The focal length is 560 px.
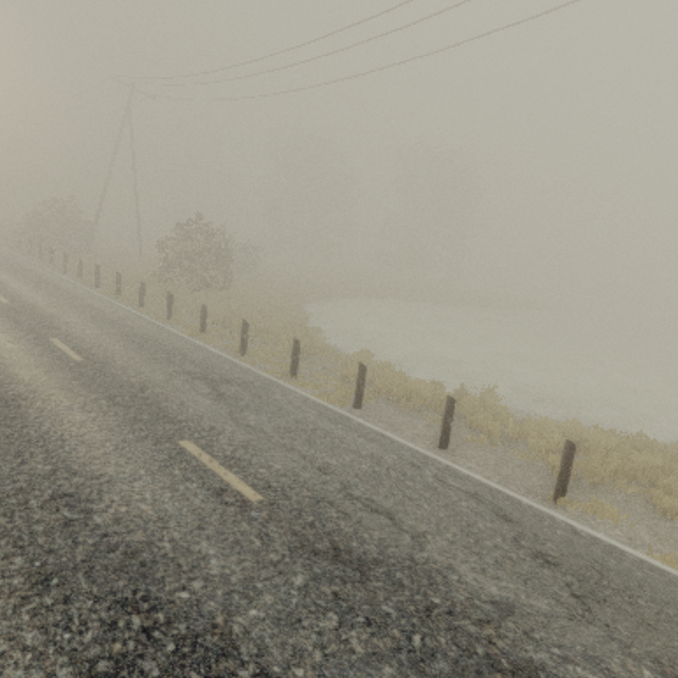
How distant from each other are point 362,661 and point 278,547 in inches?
72.3

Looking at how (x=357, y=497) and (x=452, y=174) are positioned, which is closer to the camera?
(x=357, y=497)

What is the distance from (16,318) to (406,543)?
13.9m

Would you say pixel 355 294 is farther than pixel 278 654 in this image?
Yes

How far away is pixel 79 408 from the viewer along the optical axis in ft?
32.2

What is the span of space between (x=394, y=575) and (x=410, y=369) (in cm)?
1301

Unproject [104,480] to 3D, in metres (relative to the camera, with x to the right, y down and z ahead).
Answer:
(-2.86, 1.78, 7.32)

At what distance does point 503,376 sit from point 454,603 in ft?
49.4

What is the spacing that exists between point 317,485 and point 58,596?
11.0 feet

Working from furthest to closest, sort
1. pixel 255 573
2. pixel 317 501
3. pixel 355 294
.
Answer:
pixel 355 294 → pixel 317 501 → pixel 255 573

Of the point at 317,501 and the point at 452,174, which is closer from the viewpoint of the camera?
the point at 317,501

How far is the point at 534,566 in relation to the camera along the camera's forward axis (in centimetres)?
616

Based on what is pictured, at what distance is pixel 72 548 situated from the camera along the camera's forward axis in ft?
19.2

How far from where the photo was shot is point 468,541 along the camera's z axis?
259 inches

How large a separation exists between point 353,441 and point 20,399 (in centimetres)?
556

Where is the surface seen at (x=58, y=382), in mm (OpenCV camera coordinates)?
(-5111, 833, 11127)

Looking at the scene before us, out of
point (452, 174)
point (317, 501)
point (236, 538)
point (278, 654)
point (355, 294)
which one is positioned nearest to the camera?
point (278, 654)

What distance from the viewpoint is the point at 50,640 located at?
15.2 ft
